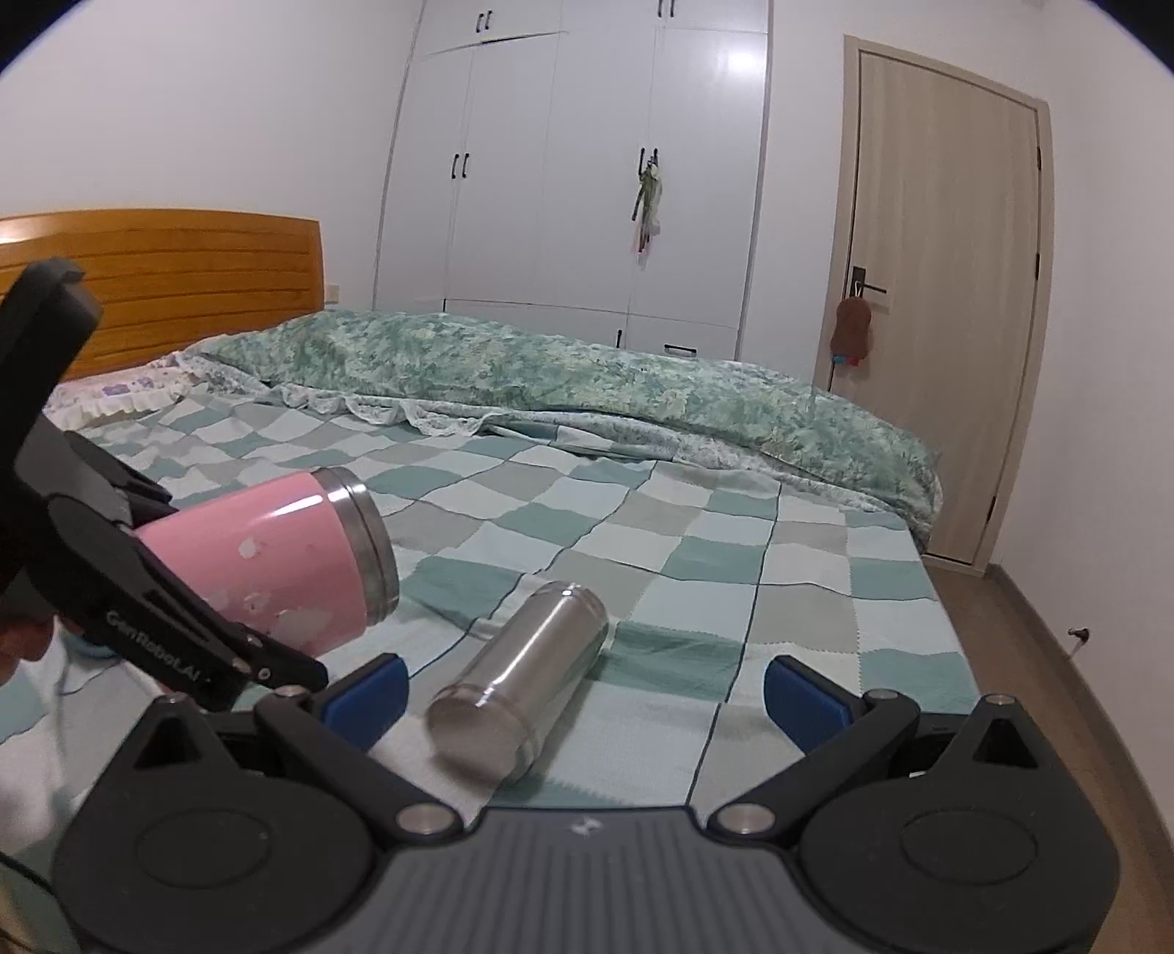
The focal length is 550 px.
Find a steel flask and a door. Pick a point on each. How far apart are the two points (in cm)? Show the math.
Steel flask: at (525, 687), depth ≈ 28.6 cm
Door: at (947, 293), depth ≈ 159.1 cm
Offset across the image ≈ 170.1 cm
Depth offset = 159.1 − 28.6 = 130.5 cm
Distance = √(offset across the image² + depth offset²) = √(170.1² + 130.5²) = 214.4 cm
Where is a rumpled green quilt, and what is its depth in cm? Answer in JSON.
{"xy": [588, 373], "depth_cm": 99.1}
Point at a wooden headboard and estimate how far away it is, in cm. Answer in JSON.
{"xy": [169, 278], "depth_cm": 125.7}
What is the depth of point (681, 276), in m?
1.923
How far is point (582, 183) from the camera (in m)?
1.911
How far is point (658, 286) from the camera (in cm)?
196.4
